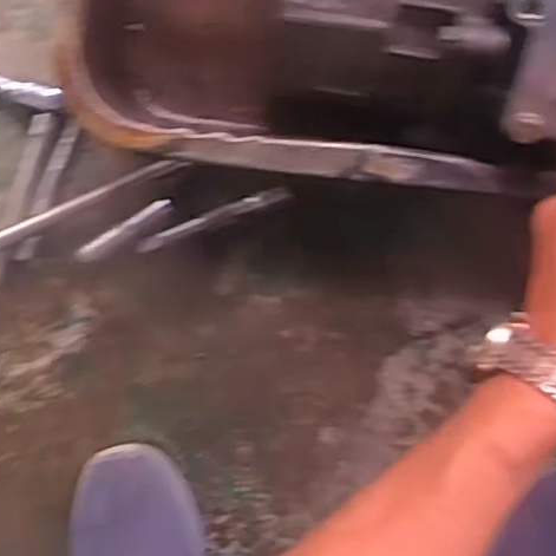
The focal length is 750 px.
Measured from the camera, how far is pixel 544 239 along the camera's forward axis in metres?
0.361

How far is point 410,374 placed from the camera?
590mm

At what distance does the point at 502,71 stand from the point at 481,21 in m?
0.030

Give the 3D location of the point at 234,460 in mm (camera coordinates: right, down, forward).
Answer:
(-38, 145, 615)

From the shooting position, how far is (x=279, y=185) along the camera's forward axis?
567 millimetres

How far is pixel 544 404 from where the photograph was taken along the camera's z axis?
33.4 centimetres

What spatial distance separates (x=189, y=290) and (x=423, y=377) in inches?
7.50

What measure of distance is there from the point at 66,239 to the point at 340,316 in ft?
0.737

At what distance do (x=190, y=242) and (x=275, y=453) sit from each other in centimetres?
18.1

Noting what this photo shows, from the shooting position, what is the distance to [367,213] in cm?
58.9

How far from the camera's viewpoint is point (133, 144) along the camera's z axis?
484 millimetres

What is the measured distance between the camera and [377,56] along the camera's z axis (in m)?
0.442

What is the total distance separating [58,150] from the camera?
0.574 meters

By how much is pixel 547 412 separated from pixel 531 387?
1.2 centimetres

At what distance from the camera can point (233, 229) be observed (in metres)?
0.579

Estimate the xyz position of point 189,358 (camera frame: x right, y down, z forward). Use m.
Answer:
(-0.073, 0.063, 0.605)

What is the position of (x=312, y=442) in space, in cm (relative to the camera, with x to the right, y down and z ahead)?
(2.4, 12.6, 60.3)
